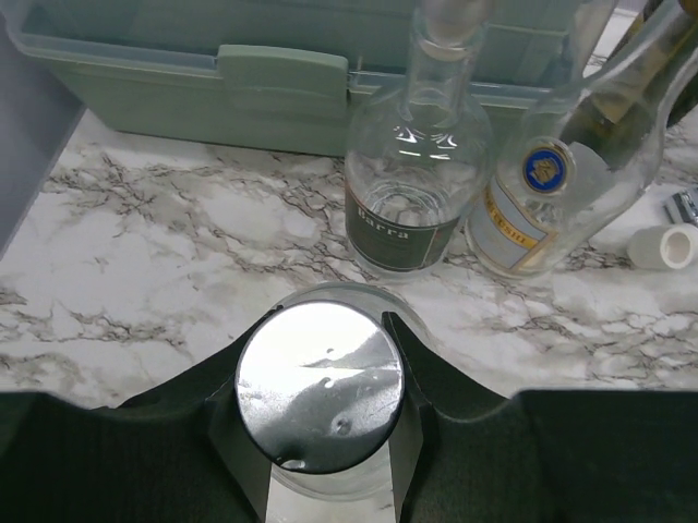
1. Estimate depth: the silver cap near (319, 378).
85 millimeters.
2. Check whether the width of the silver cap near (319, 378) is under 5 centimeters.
Yes.
